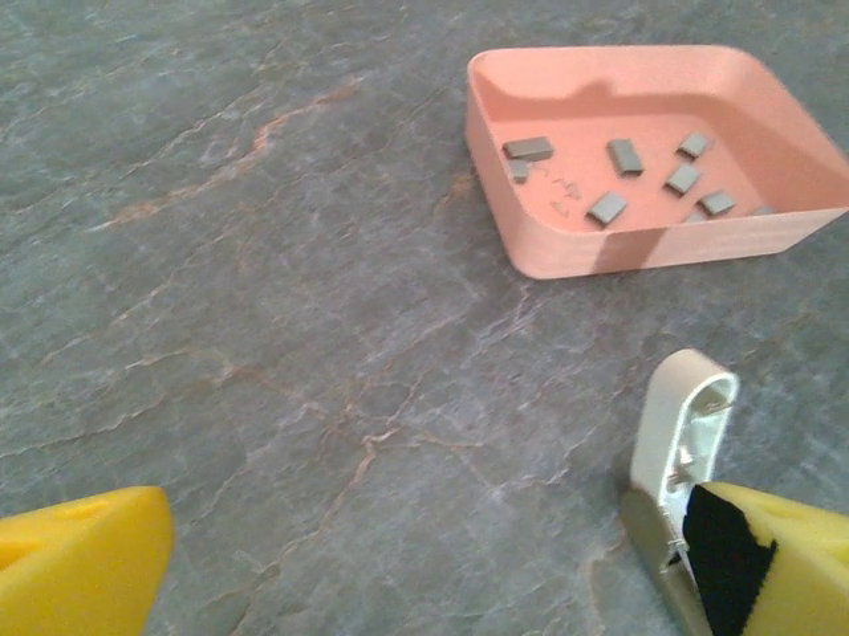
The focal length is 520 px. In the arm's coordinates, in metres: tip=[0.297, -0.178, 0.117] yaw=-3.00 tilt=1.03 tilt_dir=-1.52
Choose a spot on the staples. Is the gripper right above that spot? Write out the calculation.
Staples: at (529, 149)
Where the gripper would land: (383, 580)
Offset right in the picture ≈ 0.074 m
Offset up in the picture ≈ 0.221 m
Picture right, in the arm's axes = (cos(yaw), sin(yaw)) = (cos(-3.00), sin(-3.00)) = (-0.990, -0.141)
Picture up, in the arm's axes = (-sin(yaw), cos(yaw)) = (0.141, -0.990)
Move = offset right × picture right + offset up × picture up = 0.074 × (-0.990, -0.141) + 0.221 × (0.141, -0.990) = (-0.042, -0.229) m
Target = tip + move = (0.297, -0.178) + (-0.042, -0.229) = (0.255, -0.407) m
Distance to move = √((-0.042)² + (-0.229)²) = 0.233 m
Lined up (within 0.02 m)? 0.233 ≥ 0.02, so no
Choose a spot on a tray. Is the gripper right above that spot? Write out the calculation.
Tray: at (624, 253)
Where the gripper would land: (383, 580)
Offset right in the picture ≈ 0.105 m
Offset up in the picture ≈ 0.137 m
Picture right, in the arm's axes = (cos(yaw), sin(yaw)) = (cos(-3.00), sin(-3.00)) = (-0.990, -0.141)
Picture up, in the arm's axes = (-sin(yaw), cos(yaw)) = (0.141, -0.990)
Move = offset right × picture right + offset up × picture up = 0.105 × (-0.990, -0.141) + 0.137 × (0.141, -0.990) = (-0.085, -0.150) m
Target = tip + move = (0.297, -0.178) + (-0.085, -0.150) = (0.212, -0.328) m
Distance to move = √((-0.085)² + (-0.150)²) = 0.172 m
Lined up (within 0.02 m)? 0.172 ≥ 0.02, so no
